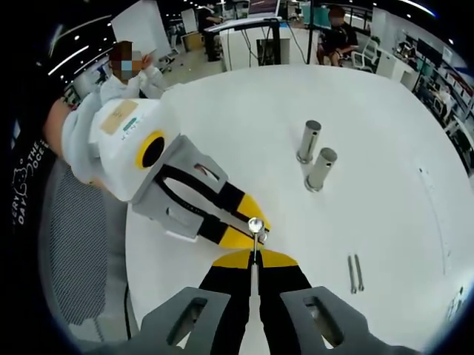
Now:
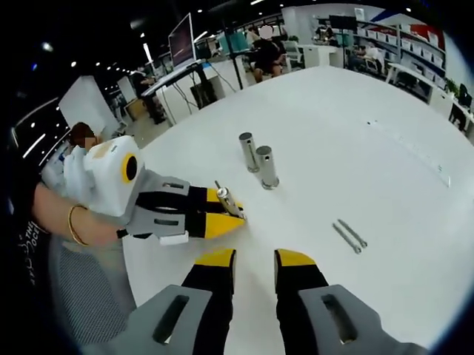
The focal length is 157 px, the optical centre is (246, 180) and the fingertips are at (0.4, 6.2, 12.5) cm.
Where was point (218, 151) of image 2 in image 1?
[272, 121]
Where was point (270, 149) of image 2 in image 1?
[336, 156]
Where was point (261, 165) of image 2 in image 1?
[316, 164]
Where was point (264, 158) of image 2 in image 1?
[325, 163]
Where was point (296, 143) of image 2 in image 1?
[352, 152]
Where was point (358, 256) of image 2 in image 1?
[352, 296]
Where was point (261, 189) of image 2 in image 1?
[302, 187]
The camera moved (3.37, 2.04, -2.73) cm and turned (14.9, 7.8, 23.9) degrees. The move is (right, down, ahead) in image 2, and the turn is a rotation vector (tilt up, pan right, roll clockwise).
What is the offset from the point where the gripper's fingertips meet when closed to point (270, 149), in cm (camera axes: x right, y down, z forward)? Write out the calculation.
In image 1: (336, 156)
Lens distortion: too large to triangulate
Depth by eye ≈ 18.5 cm
Right of the camera = (x − centre x) × depth / focal length = (270 − 246) × 18.5 / 157 = 2.8 cm
Down from the camera = (y − centre y) × depth / focal length = (149 − 180) × 18.5 / 157 = -3.7 cm
From the fingertips = (right, down, depth) − fingertips = (2.8, -3.7, 18.5) − (0.4, 6.2, 12.5) = (2.4, -9.9, 6.0) cm
Would the fingertips close on that exact spot? no
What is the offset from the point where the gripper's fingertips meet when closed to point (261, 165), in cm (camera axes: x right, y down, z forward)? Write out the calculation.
In image 1: (316, 164)
Lens distortion: too large to triangulate
Depth by eye ≈ 19.8 cm
Right of the camera = (x − centre x) × depth / focal length = (261 − 246) × 19.8 / 157 = 1.9 cm
Down from the camera = (y − centre y) × depth / focal length = (165 − 180) × 19.8 / 157 = -1.9 cm
From the fingertips = (right, down, depth) − fingertips = (1.9, -1.9, 19.8) − (0.4, 6.2, 12.5) = (1.5, -8.1, 7.3) cm
Would the fingertips close on that exact spot? no
